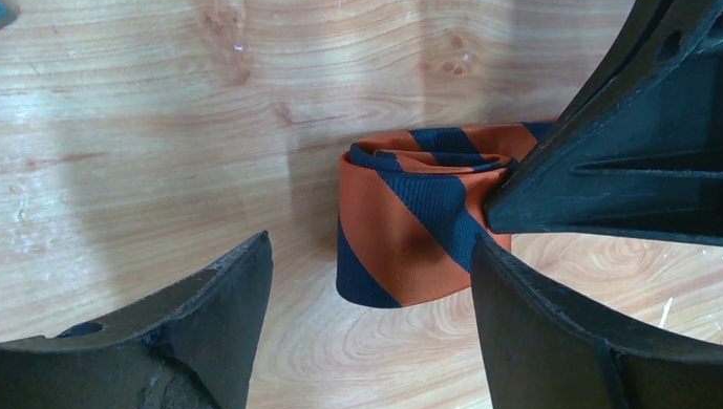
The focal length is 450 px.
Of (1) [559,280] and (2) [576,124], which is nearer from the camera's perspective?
(2) [576,124]

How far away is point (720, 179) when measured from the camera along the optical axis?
13.6 centimetres

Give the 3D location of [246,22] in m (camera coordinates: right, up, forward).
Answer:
(-0.038, 0.061, 0.150)

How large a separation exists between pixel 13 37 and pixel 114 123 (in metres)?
0.033

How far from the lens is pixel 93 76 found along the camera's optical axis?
13.6cm

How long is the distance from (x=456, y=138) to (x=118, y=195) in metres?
0.124

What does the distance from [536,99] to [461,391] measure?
0.466ft

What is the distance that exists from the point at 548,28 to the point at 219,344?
0.627 feet

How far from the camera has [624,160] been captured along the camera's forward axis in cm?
14.2

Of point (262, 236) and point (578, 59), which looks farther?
point (578, 59)

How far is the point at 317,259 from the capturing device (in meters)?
0.175

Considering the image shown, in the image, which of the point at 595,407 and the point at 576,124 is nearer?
the point at 595,407

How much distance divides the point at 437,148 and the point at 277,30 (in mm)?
74

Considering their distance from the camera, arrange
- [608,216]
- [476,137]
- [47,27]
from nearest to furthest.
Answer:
[47,27] < [608,216] < [476,137]

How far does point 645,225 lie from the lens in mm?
147

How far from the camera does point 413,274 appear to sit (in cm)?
15.5

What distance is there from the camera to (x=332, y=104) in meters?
0.167

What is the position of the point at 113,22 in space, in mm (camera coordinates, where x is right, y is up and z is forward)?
(-74, 55, 136)

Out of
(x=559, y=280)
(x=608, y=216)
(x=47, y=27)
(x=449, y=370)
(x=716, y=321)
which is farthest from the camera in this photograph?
(x=716, y=321)

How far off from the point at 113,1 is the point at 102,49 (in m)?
0.015

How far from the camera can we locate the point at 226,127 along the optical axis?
15.3 cm

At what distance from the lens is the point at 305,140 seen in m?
0.165

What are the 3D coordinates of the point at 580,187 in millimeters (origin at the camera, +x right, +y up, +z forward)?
(74, 6, 151)
